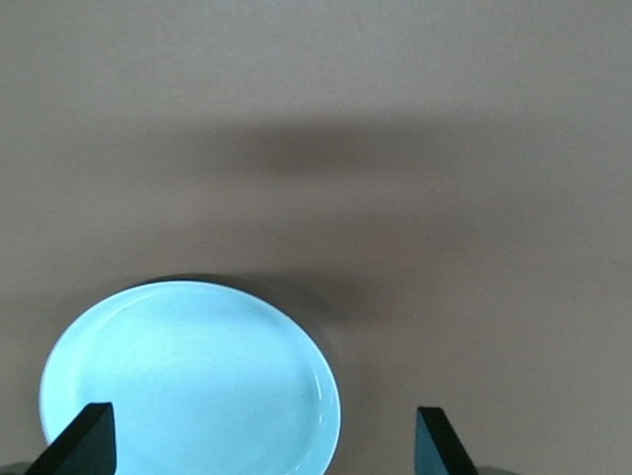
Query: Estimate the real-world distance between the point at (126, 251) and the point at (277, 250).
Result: 9.0 cm.
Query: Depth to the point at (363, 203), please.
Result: 29.8 cm.
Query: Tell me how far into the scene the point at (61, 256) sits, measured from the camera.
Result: 30.3 cm.
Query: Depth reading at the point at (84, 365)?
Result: 32.2 cm.
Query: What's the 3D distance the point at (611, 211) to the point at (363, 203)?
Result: 14.6 cm.
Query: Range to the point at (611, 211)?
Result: 30.2 cm.
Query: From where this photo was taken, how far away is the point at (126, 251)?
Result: 30.3 cm.
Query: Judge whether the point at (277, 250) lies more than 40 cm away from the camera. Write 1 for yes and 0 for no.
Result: 0
